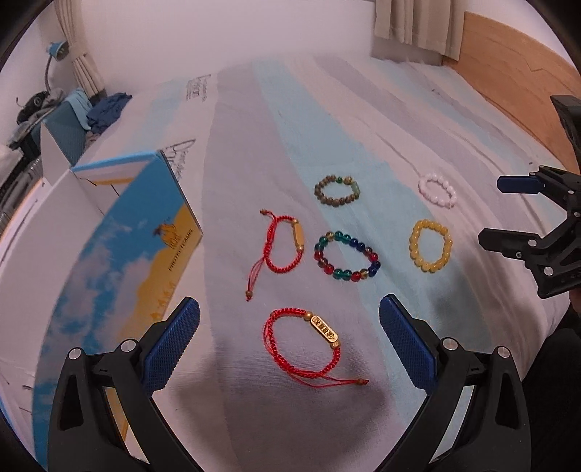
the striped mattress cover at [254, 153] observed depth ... 363 mm
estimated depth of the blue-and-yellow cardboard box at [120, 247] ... 132 mm
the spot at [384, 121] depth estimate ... 444 mm
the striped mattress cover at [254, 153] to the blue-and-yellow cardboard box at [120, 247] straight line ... 286 mm
